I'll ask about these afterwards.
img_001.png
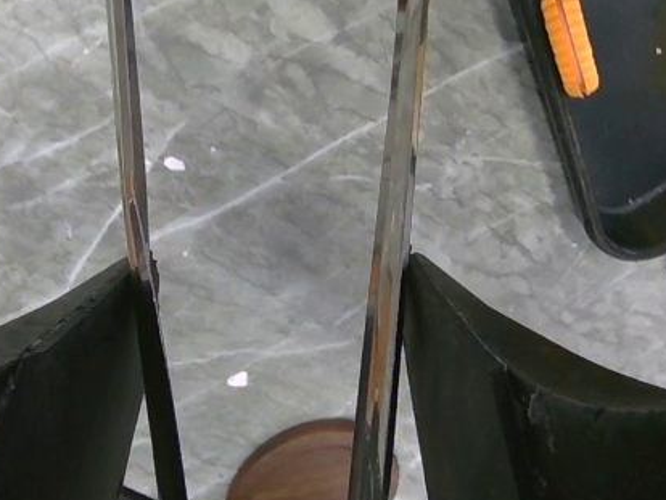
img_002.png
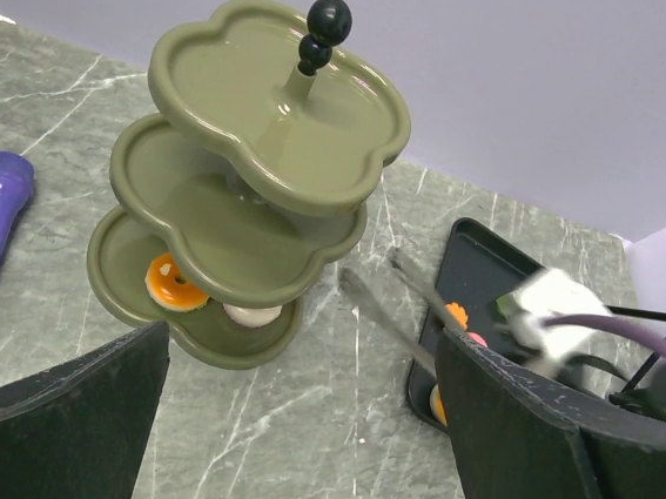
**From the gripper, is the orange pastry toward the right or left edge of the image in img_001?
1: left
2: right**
2

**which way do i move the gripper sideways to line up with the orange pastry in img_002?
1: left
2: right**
1

